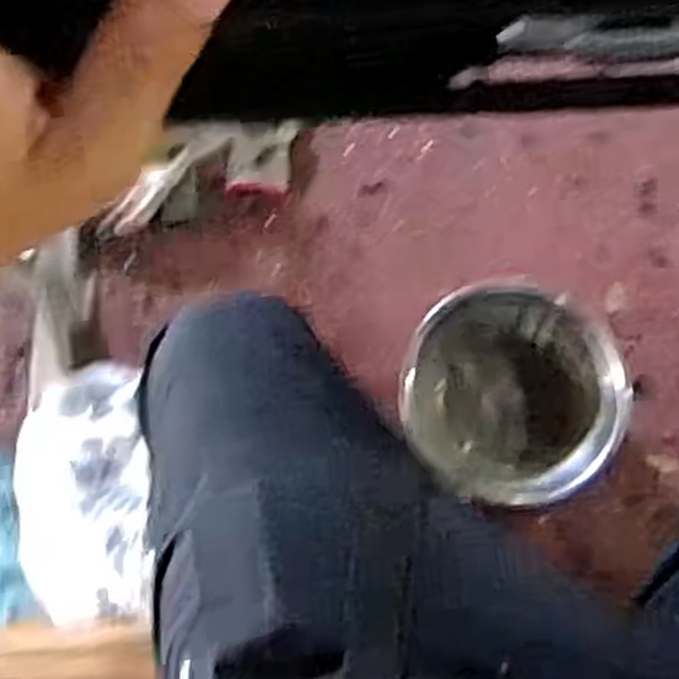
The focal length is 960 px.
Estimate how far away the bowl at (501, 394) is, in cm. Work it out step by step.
Edge pixels: (397, 397), (633, 397)
Real span: about 26.9 cm
Apparent span = 633 - 397 = 236 px
Depth = focal length * real span / apparent span = 960 * 26.9 / 236 = 109.4 cm
